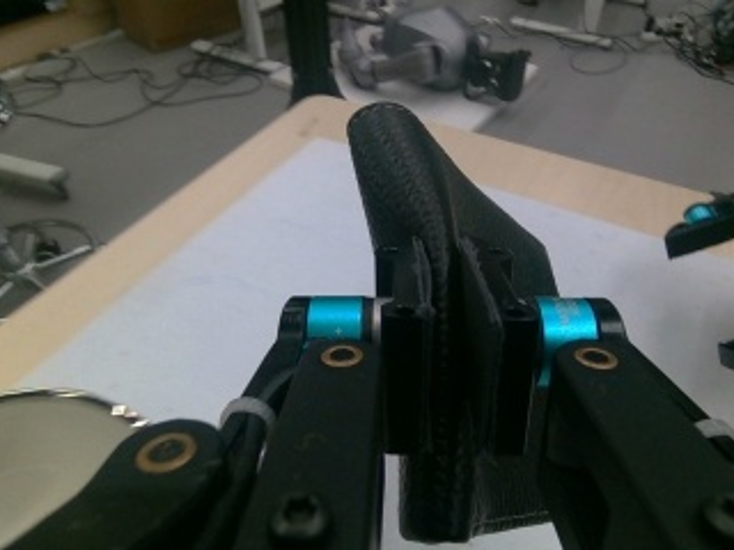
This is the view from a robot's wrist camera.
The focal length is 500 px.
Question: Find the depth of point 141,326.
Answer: Point 141,326 sits 34cm from the camera.

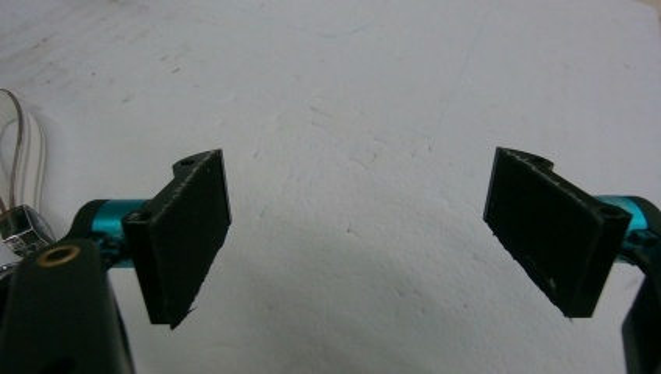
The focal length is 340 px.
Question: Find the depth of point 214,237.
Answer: Point 214,237 sits 9cm from the camera.

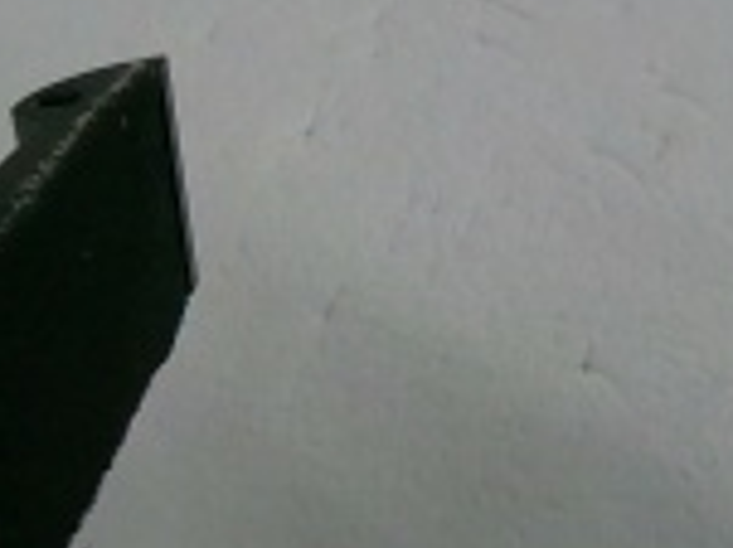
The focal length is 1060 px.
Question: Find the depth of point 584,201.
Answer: Point 584,201 sits 16cm from the camera.

